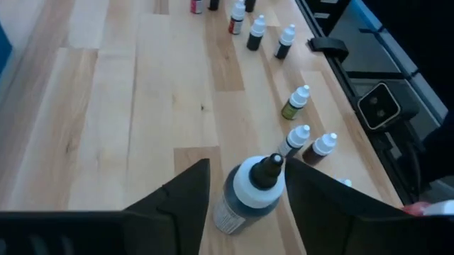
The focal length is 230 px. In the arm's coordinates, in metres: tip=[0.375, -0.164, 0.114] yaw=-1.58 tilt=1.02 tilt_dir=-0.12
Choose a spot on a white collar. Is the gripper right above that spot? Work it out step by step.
White collar: pixel (247, 202)
Going straight down, the gripper lands at: (240, 187)
Gap right in the picture ≈ 0.004 m
Gap up in the picture ≈ -0.007 m
Picture right, in the arm's axes = (cos(yaw), sin(yaw)) = (cos(-1.58), sin(-1.58)) = (-0.009, -1.000)
Picture up, in the arm's axes = (-sin(yaw), cos(yaw)) = (1.000, -0.009)
Move = gap right · picture right + gap up · picture up = 0.004 · (-0.009, -1.000) + (-0.007) · (1.000, -0.009) = (-0.007, -0.004) m
Goal = tip + move = (0.375, -0.164) + (-0.007, -0.004) = (0.368, -0.168) m
Length of the move = √((-0.007)² + (-0.004)²) = 0.008 m
Lined up (within 0.02 m)? 0.008 < 0.02, so yes
